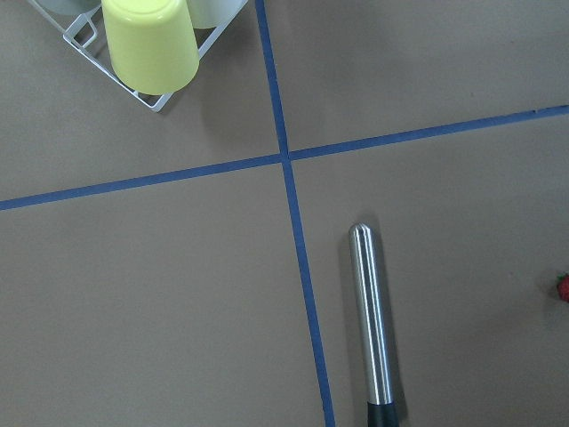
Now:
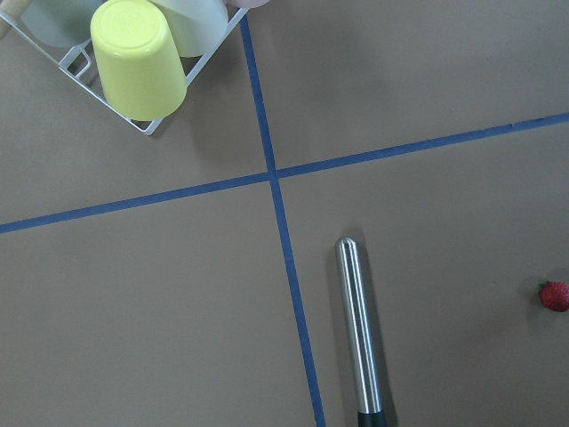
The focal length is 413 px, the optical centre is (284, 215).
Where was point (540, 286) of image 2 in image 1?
[559, 278]
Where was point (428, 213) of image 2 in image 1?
[445, 200]
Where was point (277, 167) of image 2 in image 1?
[290, 149]
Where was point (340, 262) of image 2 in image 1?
[354, 249]
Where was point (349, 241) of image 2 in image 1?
[364, 227]
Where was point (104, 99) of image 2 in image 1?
[111, 70]
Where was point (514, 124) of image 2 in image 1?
[537, 111]
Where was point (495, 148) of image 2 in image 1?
[517, 134]
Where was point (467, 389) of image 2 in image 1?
[480, 382]
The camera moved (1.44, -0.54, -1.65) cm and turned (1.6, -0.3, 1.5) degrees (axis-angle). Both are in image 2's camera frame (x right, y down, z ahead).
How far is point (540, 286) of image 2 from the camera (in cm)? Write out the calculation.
In image 1: (559, 278)
Lens distortion: small
Corrected for the turn = (559, 278) rotated by (-1.6, 0.3, -1.5) degrees = (565, 283)
Parallax in x = 565 - 540 = 25 px
Pixels from centre = 565 - 284 = 281 px
Depth = (focal length × move right - pixels from centre × move ahead) / parallax = (413 × 1.44 - 281 × (-1.65)) / 25 = (594.72 - (-463.65)) / 25 = 1058.37 / 25 = 42.3 cm
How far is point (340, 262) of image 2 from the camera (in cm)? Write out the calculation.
In image 1: (354, 249)
Lens distortion: small
Corrected for the turn = (354, 249) rotated by (-1.6, 0.3, -1.5) degrees = (357, 259)
Parallax in x = 357 - 340 = 17 px
Pixels from centre = 357 - 284 = 73 px
Depth = (focal length × move right - pixels from centre × move ahead) / parallax = (413 × 1.44 - 73 × (-1.65)) / 17 = (594.72 - (-120.45)) / 17 = 715.17 / 17 = 42.1 cm
